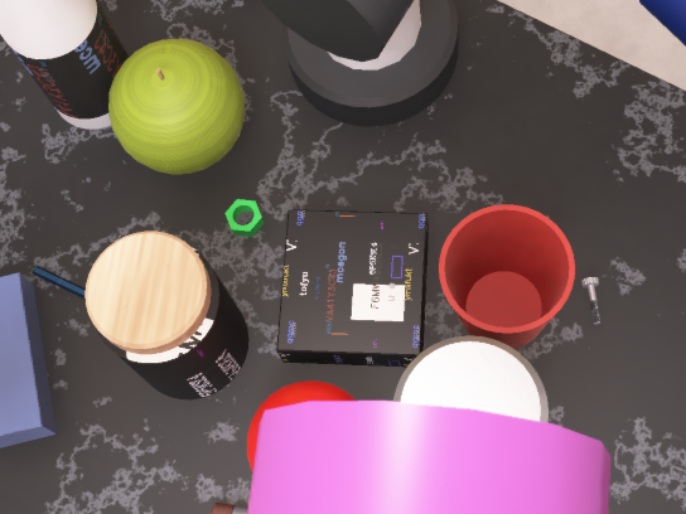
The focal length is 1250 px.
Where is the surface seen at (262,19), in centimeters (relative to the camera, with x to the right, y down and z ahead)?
(-5.0, -15.0, 79.4)

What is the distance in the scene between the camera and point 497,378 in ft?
1.95

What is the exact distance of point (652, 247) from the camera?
720mm

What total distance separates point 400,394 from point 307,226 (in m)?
0.15

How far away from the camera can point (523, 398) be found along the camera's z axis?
0.59 metres

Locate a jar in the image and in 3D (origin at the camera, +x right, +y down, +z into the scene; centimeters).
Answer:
(167, 315), at (-8.6, 2.9, 61.7)

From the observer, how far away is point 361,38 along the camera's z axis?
65.6 centimetres

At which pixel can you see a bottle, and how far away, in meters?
[53,25], 0.673 meters

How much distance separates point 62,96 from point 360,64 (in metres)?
0.17

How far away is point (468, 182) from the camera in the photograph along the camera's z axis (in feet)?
2.44

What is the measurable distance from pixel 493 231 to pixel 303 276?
0.364ft

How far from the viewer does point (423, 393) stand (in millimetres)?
595

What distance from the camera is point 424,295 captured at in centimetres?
70.8

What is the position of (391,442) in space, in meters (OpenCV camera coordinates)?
(0.009, 0.034, 0.226)

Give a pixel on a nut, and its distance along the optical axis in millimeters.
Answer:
(240, 208), 747 millimeters

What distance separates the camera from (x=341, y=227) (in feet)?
2.34
